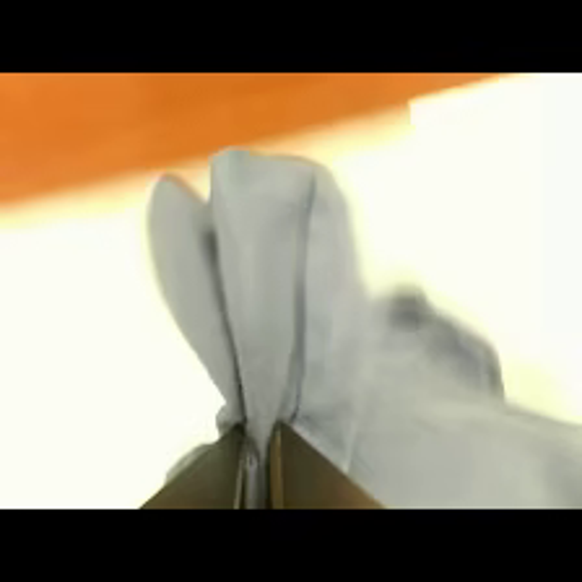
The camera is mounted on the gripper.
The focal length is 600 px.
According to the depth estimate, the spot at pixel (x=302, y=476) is 0.15 metres from the camera.
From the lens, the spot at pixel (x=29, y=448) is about 0.50 metres away.
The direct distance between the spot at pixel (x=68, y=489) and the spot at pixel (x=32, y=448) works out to 0.05 metres.
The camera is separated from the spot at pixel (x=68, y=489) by 0.48 metres.
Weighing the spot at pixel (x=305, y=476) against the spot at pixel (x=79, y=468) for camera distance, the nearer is the spot at pixel (x=305, y=476).
